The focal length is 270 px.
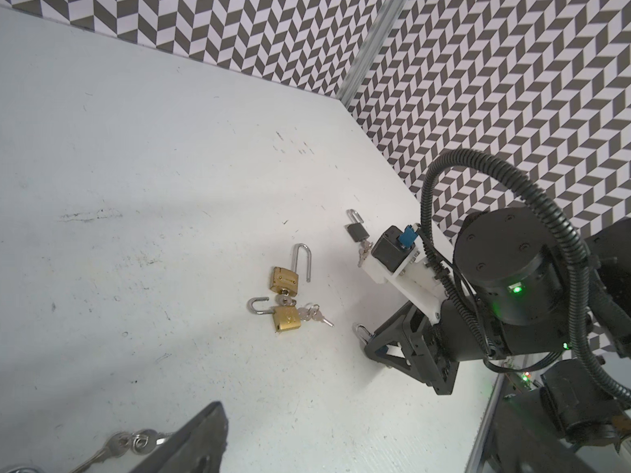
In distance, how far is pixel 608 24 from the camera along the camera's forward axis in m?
0.436

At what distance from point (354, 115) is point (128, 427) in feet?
2.687

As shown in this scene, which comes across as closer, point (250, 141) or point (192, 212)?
point (192, 212)

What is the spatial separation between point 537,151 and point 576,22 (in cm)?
21.0

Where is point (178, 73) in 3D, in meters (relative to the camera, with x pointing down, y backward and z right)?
(-0.230, -0.479, -0.202)

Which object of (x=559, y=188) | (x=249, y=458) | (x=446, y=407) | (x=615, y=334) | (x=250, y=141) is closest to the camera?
(x=615, y=334)

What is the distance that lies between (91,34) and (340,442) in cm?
55.7

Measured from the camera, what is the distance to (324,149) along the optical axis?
577 millimetres

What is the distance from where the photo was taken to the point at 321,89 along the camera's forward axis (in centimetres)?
76.7

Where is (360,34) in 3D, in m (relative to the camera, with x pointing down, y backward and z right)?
(-0.464, -0.708, 0.121)

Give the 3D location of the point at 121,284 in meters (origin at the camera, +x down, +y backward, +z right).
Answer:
(0.040, -0.252, -0.158)

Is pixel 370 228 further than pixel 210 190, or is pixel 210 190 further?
pixel 370 228

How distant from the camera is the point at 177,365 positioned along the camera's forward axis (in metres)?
0.230

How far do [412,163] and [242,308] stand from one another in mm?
617

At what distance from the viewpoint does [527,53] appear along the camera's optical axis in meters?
0.521

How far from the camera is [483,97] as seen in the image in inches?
23.13

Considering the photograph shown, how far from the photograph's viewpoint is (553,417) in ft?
0.957

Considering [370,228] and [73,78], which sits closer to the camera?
[73,78]

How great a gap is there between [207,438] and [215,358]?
178 mm

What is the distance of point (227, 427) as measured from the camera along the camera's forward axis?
0.095 metres

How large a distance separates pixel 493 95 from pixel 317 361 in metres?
0.641

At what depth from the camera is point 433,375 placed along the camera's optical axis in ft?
0.738

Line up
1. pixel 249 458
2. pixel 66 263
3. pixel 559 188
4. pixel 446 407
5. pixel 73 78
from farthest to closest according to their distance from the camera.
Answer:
pixel 559 188 > pixel 73 78 > pixel 446 407 > pixel 66 263 > pixel 249 458
